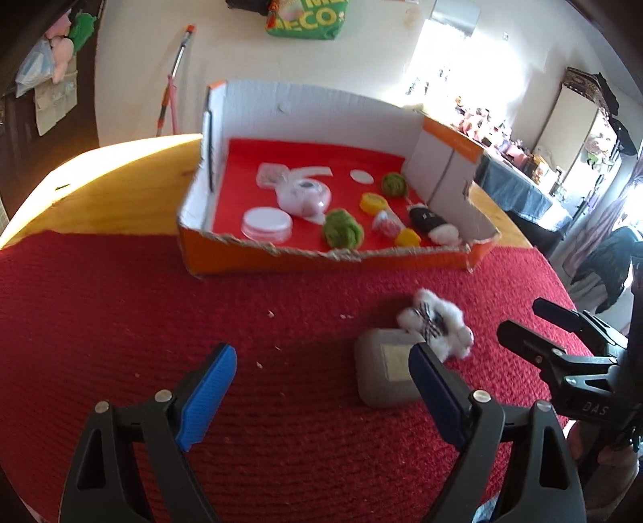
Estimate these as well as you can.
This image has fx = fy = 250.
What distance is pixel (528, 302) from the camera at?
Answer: About 23.0 cm from the camera.
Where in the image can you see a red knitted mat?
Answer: (161, 322)
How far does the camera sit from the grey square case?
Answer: About 12.7 cm.
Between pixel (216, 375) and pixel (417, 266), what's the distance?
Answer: Just about 17.7 cm.
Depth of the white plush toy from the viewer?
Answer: It's roughly 16.4 cm from the lens.
